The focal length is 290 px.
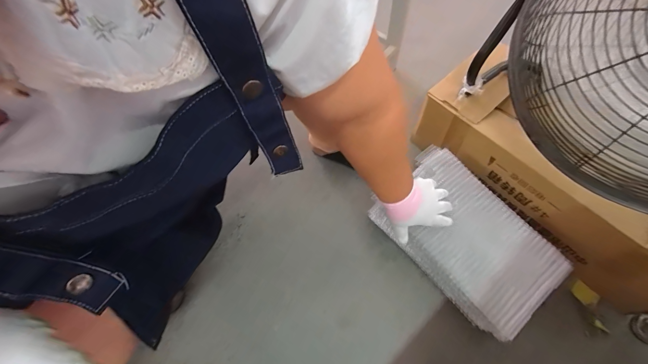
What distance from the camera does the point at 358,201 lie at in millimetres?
735

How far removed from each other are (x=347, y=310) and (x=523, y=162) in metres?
0.477

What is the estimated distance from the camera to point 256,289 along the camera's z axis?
0.680 meters

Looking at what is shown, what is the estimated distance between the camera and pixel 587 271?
23.28 inches

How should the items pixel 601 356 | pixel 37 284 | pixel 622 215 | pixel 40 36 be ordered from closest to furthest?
pixel 40 36
pixel 37 284
pixel 622 215
pixel 601 356

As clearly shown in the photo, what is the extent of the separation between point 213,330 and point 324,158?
481 millimetres

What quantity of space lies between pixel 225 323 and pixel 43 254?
1.720 ft

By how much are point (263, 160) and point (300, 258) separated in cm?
27.5

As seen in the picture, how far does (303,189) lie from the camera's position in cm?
76.8

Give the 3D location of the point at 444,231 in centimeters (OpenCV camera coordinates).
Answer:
(23.4, 9.6, 56.2)

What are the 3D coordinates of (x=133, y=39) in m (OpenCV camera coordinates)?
(-0.090, -0.067, 0.137)

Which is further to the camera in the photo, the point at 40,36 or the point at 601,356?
the point at 601,356

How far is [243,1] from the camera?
0.142m

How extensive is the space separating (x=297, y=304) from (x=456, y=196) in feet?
1.391

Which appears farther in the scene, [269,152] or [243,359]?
[243,359]

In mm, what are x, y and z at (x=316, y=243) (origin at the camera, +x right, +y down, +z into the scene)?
(-20, 154, 727)

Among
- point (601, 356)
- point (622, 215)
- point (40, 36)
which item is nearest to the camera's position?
point (40, 36)

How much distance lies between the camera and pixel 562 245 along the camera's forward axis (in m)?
0.596

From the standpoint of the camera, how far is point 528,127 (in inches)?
17.82

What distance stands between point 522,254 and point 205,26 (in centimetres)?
60.9

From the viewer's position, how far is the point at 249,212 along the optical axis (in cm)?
74.1

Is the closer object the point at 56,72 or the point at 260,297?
the point at 56,72

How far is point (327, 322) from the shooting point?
644 millimetres
